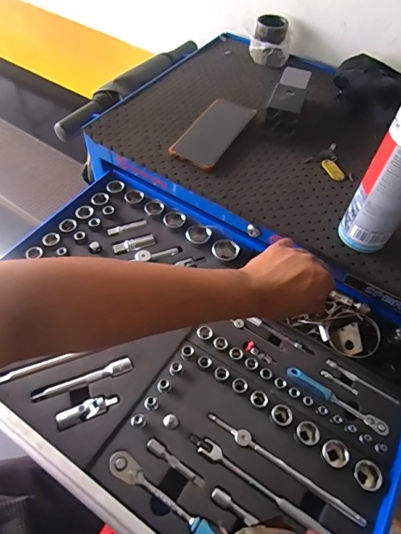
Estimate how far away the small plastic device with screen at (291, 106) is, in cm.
64.3
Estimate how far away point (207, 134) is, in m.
0.605
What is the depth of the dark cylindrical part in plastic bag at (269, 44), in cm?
75.0
